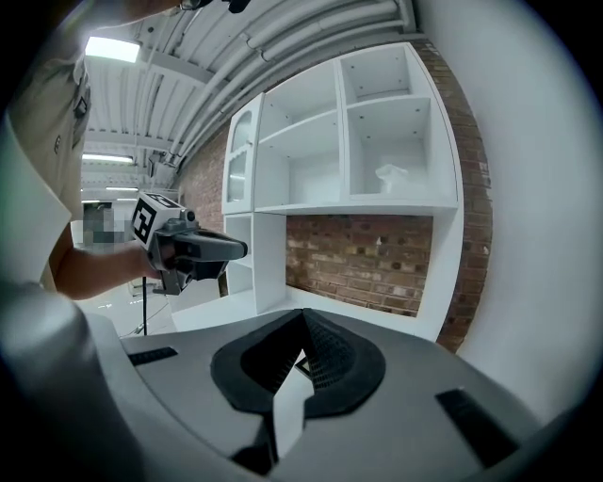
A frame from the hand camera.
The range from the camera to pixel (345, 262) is 0.727 m.
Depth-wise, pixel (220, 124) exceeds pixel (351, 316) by 0.850 m.
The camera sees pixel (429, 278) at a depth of 0.424 m.
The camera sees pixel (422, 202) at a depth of 0.275 m.
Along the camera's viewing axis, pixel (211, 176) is 1.585 m out.
